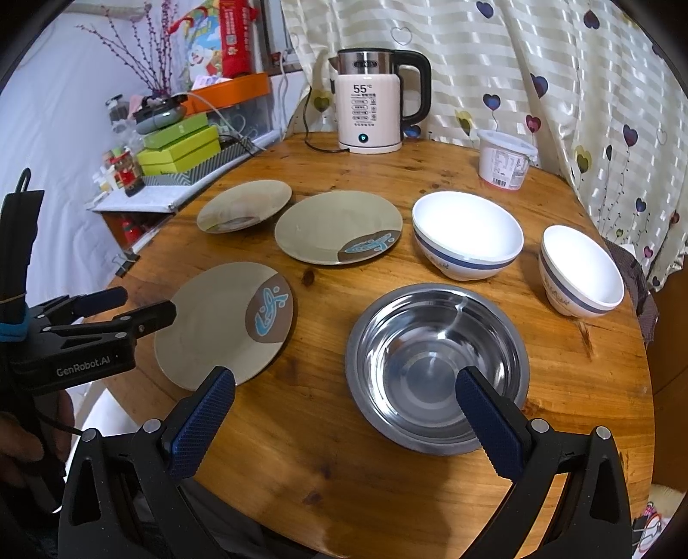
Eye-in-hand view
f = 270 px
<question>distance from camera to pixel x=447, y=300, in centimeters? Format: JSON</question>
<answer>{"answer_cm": 19.9}</answer>
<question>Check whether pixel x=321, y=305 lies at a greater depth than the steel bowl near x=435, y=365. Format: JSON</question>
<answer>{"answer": true}</answer>
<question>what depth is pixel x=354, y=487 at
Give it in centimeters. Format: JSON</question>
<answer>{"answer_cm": 14.2}</answer>
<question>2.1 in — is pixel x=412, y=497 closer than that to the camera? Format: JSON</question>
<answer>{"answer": false}</answer>
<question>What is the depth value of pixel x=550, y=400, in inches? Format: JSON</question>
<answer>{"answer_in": 6.2}</answer>
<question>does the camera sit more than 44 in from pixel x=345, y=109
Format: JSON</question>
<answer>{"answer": false}</answer>
